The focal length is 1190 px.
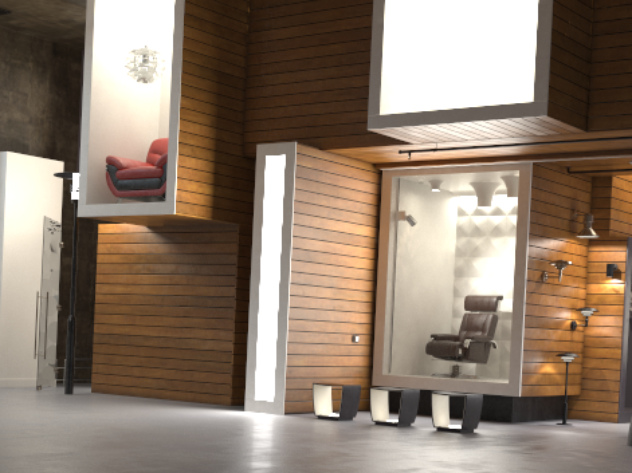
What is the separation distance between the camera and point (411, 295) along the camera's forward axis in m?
15.2

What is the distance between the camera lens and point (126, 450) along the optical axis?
8.68m

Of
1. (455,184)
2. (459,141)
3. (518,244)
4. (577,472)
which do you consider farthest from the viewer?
(455,184)

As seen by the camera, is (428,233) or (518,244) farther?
(428,233)

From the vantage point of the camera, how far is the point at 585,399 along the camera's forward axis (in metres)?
14.9

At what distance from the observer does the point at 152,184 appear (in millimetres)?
14075

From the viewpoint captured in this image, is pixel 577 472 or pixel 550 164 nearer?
pixel 577 472

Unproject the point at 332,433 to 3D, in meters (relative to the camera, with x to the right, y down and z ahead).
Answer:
(0.15, 1.86, 11.09)

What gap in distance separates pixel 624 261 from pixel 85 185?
6.69 metres

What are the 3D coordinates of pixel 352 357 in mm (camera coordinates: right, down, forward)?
(441, 1471, 14410)

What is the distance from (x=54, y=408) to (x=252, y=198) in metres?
3.73

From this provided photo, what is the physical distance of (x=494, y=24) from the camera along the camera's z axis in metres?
13.6

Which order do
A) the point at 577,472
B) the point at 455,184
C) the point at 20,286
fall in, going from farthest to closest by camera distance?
1. the point at 20,286
2. the point at 455,184
3. the point at 577,472

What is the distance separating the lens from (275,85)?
47.4ft

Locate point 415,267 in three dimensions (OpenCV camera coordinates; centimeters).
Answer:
(127, 40, 1526)

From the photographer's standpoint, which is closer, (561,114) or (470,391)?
(561,114)

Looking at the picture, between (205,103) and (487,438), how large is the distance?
5.33m

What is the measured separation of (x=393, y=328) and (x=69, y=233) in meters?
5.84

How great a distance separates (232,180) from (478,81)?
10.3ft

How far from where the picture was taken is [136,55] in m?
14.3

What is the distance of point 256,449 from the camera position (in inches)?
364

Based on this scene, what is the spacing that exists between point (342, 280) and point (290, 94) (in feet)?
7.52

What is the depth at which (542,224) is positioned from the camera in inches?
551
